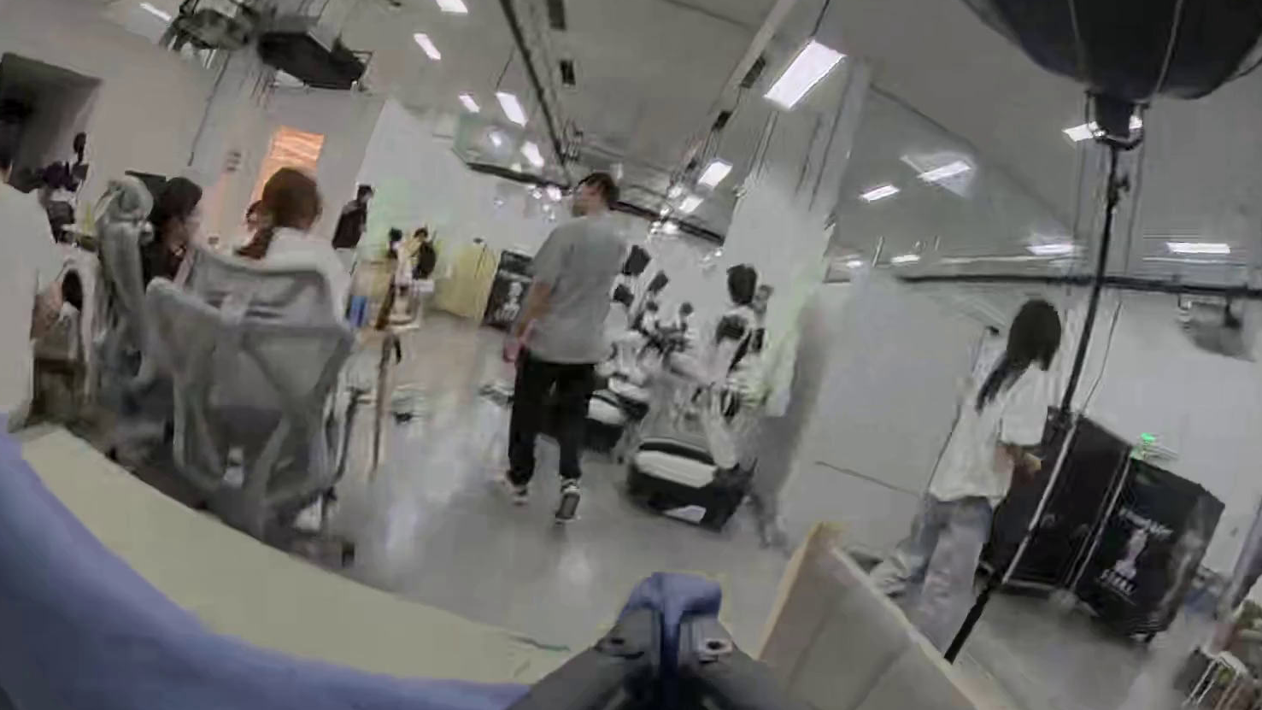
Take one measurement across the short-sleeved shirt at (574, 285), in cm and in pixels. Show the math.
Actual span ~ 69.0 cm
Edge pixels: (560, 363), (587, 216)
Apparent span = sqrt((587 - 560)**2 + (363 - 216)**2) = 149 px
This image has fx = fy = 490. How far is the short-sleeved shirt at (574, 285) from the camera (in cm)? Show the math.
Depth = focal length * actual span / apparent span = 490 * 69.0 / 149 = 226.9 cm
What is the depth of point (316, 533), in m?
1.419
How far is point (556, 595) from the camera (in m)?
1.747
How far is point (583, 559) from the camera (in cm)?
208.0
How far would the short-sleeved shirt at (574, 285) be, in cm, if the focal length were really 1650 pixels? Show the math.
Depth = focal length * actual span / apparent span = 1650 * 69.0 / 149 = 764.1 cm
